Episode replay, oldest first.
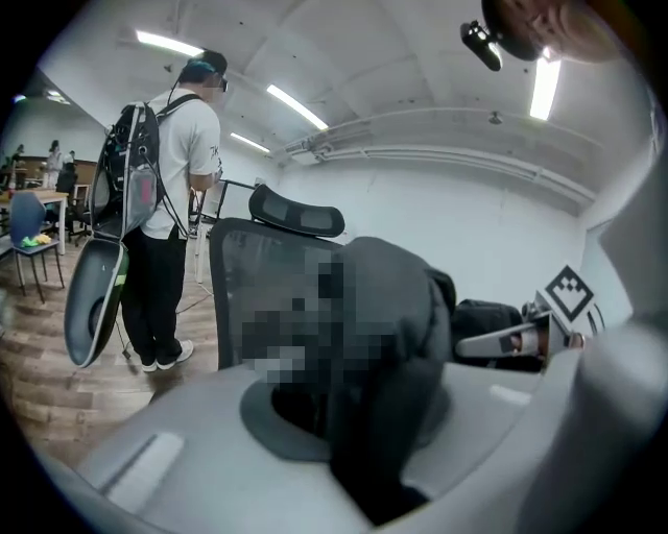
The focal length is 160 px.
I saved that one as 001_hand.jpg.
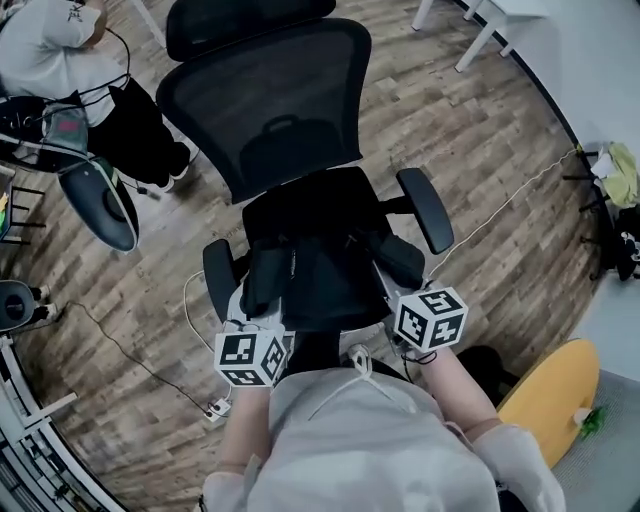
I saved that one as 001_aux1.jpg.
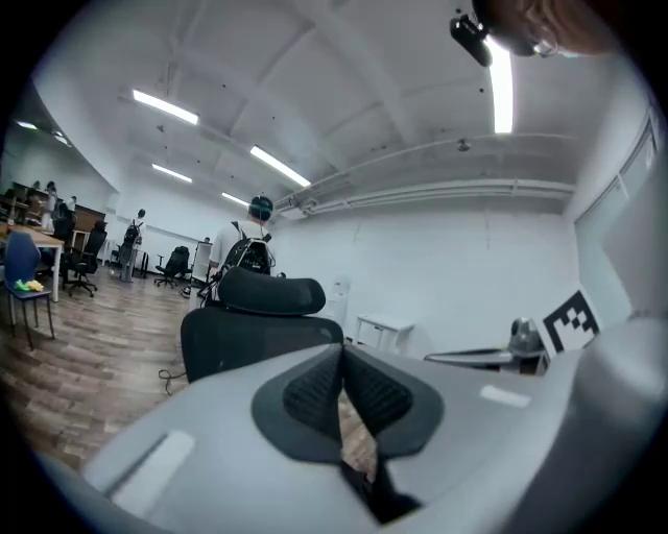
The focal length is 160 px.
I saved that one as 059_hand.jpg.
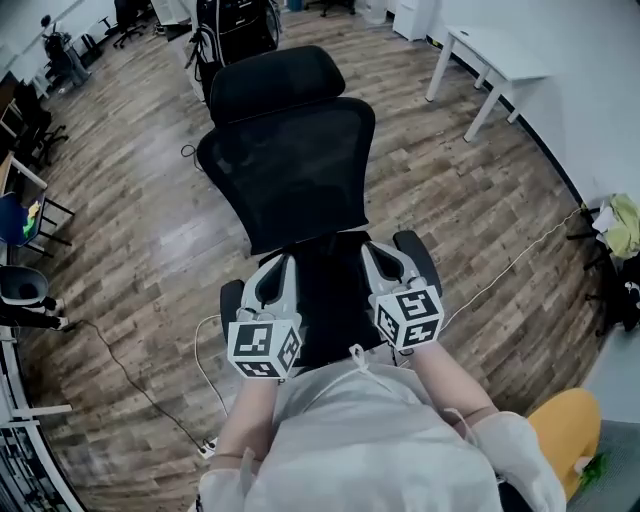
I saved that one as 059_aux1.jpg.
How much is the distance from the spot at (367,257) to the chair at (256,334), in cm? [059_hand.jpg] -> 285 centimeters.
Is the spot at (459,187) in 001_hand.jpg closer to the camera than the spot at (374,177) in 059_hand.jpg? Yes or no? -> Yes.
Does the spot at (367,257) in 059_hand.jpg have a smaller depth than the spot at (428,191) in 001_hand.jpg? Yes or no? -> No.
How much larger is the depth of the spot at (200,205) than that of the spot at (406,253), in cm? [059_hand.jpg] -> 136 centimeters.
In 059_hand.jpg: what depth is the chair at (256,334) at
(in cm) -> 42 centimeters.
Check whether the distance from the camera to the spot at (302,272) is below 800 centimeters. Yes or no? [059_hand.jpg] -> Yes.
